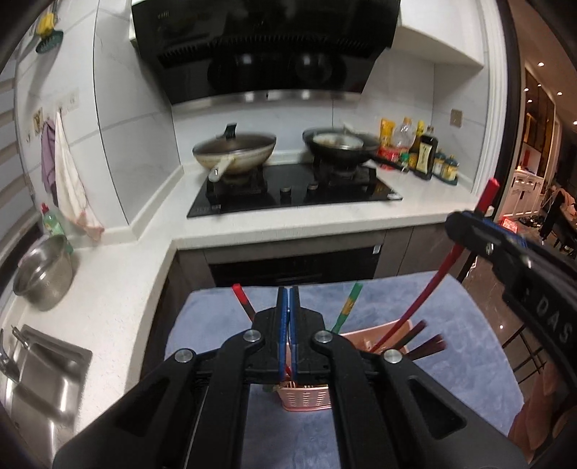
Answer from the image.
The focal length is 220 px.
camera-to-blue-grey cloth at (216, 318) distance: 43.9 cm.
the spot at (152, 145) depth value: 70.1 cm.
range to the black gas hob at (289, 191): 72.3 cm.
the white L-shaped counter at (119, 274) z-depth: 45.6 cm.
the green chopstick at (348, 307) depth (from camera): 22.3 cm.
farther item, the pink slotted basket at (307, 397) vs the long red chopstick at (433, 285): The pink slotted basket.
